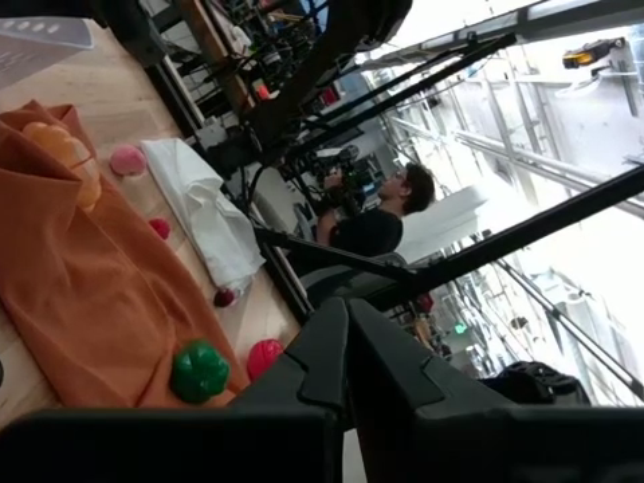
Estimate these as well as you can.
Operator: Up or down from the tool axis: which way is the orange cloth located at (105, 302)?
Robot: Down.
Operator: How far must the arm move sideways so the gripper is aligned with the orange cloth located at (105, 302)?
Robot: Left 16.5cm.
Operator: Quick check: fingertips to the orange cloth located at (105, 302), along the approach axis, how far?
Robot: 19.1cm.
